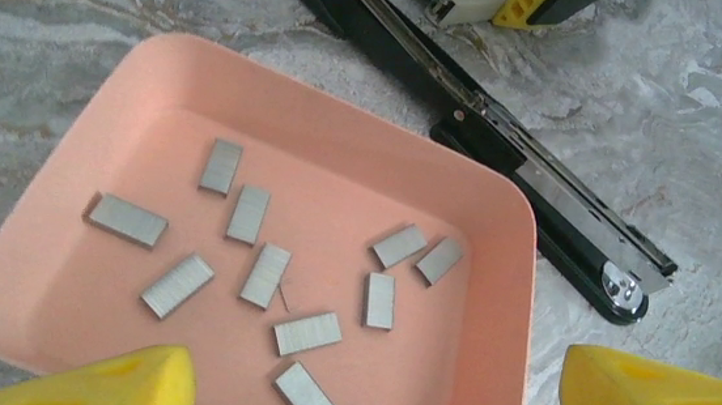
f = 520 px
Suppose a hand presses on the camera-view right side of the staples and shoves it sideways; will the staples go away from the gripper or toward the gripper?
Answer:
away from the gripper
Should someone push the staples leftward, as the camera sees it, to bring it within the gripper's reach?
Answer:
no
